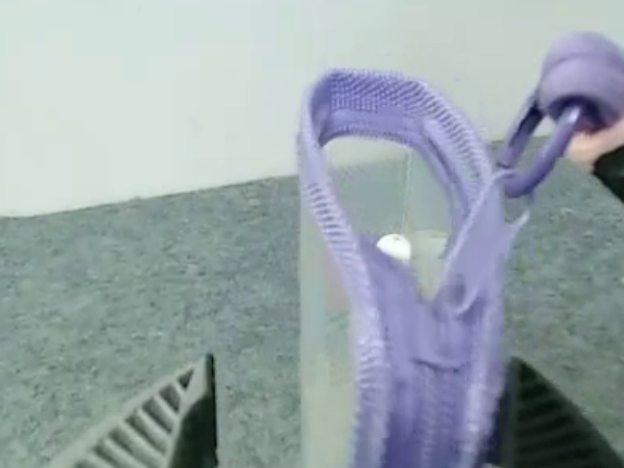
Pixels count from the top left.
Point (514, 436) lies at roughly 110 millimetres from the camera.
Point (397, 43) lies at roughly 544 millimetres from the camera.
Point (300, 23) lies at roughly 515 millimetres from the camera.
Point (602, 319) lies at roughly 431 millimetres from the camera.
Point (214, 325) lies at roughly 428 millimetres from the camera.
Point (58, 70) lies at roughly 484 millimetres from the camera.
